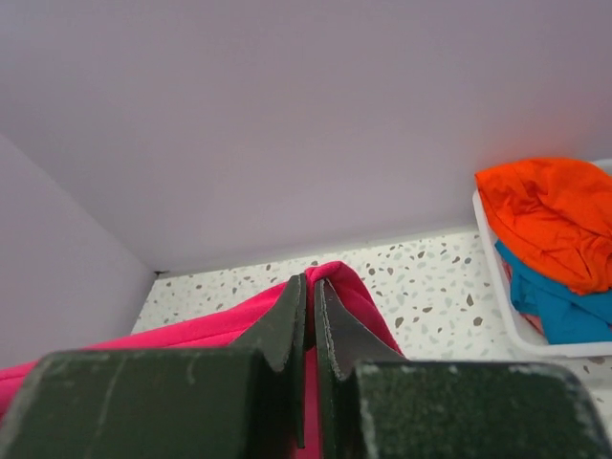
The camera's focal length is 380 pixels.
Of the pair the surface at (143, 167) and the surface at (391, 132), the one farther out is the surface at (143, 167).
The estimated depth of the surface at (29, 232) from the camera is 32.2 inches.
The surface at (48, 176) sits 34.2 inches from the camera.
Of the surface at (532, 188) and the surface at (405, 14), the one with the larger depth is the surface at (532, 188).
